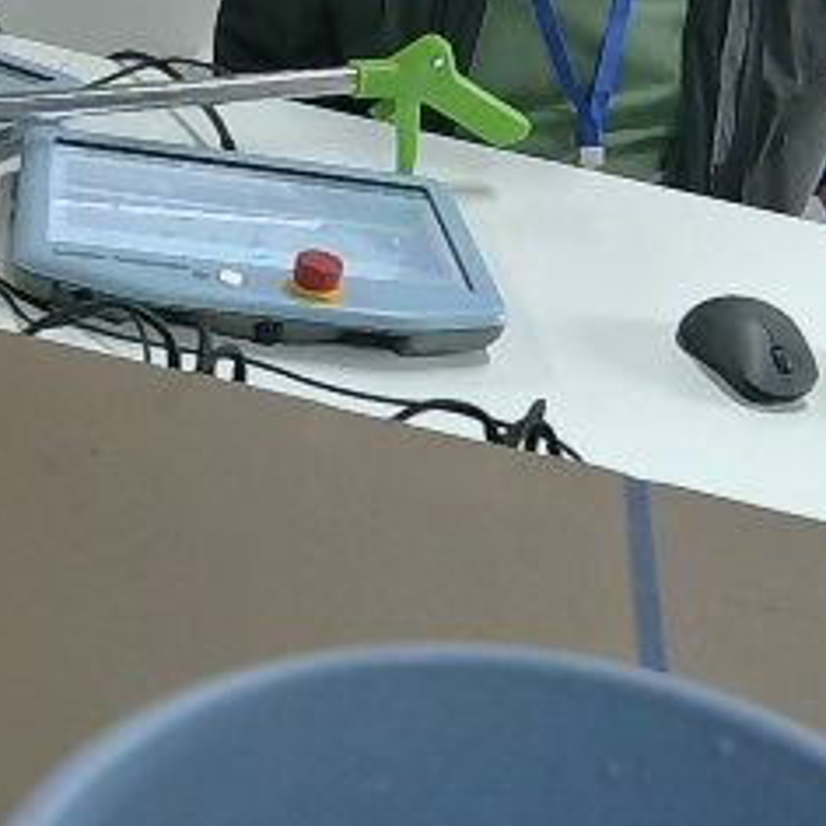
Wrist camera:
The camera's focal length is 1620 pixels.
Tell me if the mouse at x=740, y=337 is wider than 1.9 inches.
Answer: yes
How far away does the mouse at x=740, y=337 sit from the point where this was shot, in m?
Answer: That's 1.033 meters.
